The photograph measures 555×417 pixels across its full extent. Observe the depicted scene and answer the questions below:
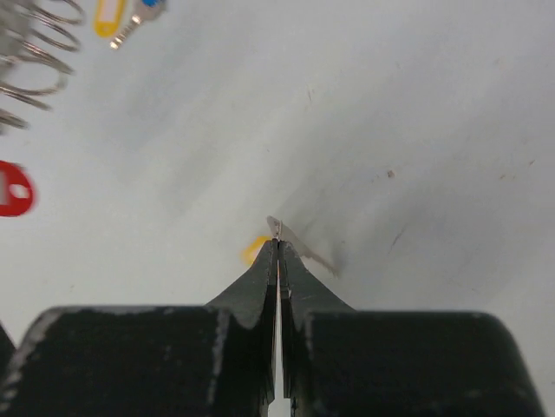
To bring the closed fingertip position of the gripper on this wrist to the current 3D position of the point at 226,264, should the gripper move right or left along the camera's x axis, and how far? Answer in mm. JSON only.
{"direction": "left", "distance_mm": 32}

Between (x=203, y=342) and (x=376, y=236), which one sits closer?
(x=203, y=342)

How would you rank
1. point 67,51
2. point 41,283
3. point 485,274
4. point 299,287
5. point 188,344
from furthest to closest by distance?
point 67,51, point 41,283, point 485,274, point 299,287, point 188,344

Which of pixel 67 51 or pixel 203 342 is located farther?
pixel 67 51

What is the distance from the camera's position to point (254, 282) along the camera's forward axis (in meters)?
0.098

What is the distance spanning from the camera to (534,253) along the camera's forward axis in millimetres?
170

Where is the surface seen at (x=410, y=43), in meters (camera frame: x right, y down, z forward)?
(0.078, -0.101, 0.204)

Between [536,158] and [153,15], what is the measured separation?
0.886 feet

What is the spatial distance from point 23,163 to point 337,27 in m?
0.255

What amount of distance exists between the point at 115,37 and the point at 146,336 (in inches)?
11.40

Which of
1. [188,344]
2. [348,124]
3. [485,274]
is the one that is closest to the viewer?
[188,344]

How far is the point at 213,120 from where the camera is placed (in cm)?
22.5

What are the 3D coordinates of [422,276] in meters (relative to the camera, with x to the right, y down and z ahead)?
(0.075, 0.035, 0.179)

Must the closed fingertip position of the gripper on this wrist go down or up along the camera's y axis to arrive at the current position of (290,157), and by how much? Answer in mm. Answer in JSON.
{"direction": "up", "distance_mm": 49}

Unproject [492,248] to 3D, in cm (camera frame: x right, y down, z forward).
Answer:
(10.9, 2.0, 17.4)

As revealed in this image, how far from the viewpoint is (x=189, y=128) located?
0.229m

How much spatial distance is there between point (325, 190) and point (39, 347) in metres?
0.176

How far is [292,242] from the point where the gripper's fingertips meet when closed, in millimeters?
50

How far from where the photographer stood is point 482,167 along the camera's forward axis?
18.3 cm

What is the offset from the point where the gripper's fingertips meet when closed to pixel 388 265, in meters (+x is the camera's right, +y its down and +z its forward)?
(0.059, 0.013, 0.035)

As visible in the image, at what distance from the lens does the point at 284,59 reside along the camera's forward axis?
22.2cm

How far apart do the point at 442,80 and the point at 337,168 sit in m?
0.080

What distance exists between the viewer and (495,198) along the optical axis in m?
0.178

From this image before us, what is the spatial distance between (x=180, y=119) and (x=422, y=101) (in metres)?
0.155

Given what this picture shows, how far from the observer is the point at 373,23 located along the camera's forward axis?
212 millimetres

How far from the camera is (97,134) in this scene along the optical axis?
0.811ft

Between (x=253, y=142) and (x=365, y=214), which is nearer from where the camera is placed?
(x=365, y=214)
